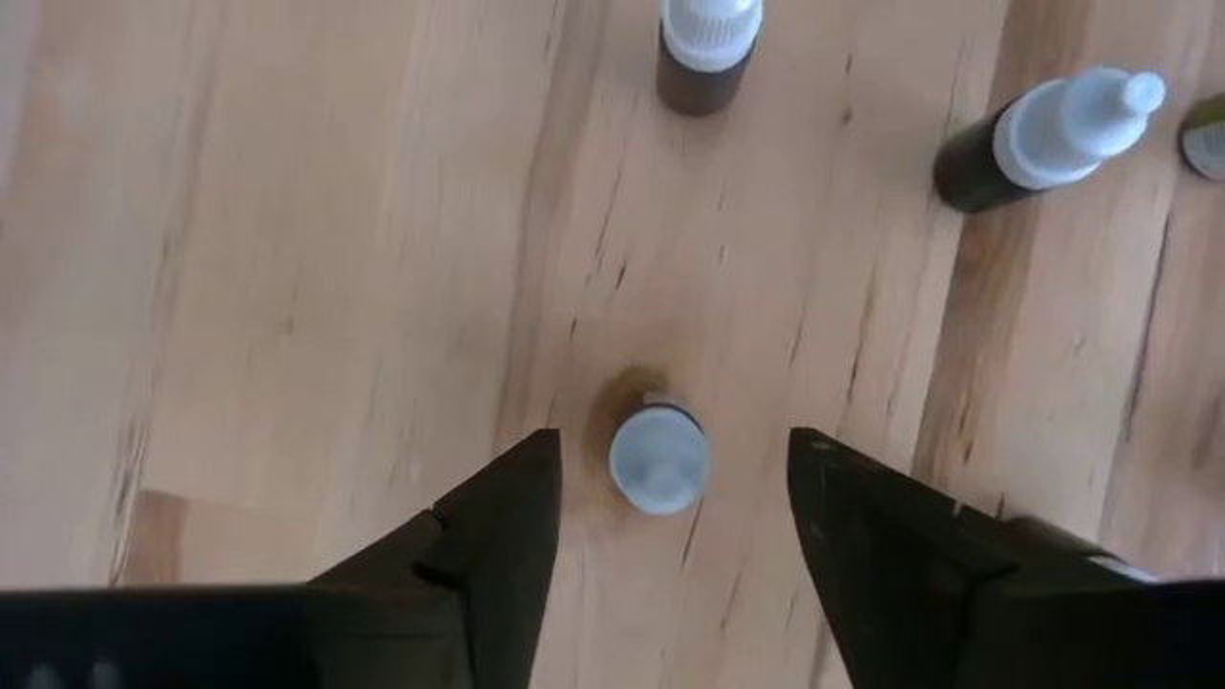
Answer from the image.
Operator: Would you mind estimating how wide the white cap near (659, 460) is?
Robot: roughly 1.9 cm
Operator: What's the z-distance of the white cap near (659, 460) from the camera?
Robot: roughly 11.1 cm
